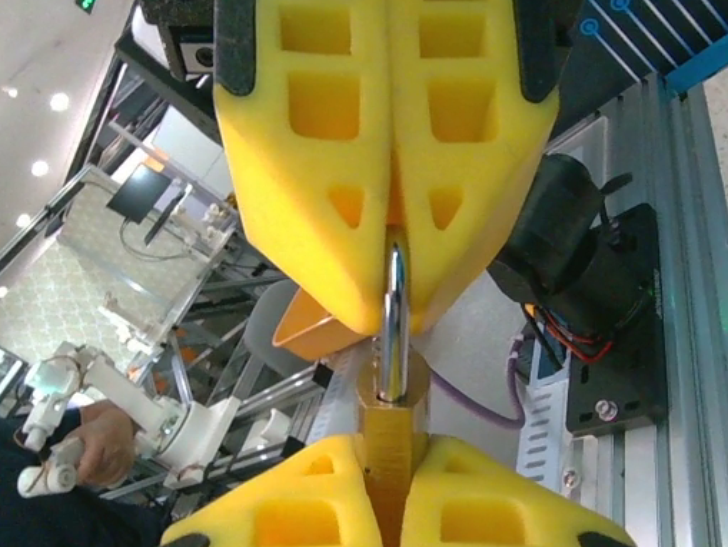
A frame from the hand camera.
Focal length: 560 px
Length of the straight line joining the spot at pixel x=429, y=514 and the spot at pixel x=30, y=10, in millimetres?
Around 4762 millimetres
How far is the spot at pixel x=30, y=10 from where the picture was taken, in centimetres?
Around 383 centimetres
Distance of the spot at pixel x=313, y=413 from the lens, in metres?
Around 0.78 metres
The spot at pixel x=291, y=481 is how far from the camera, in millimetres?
Around 77 millimetres
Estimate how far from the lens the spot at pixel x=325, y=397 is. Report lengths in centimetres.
Around 78 centimetres
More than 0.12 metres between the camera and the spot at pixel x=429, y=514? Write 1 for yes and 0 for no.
0
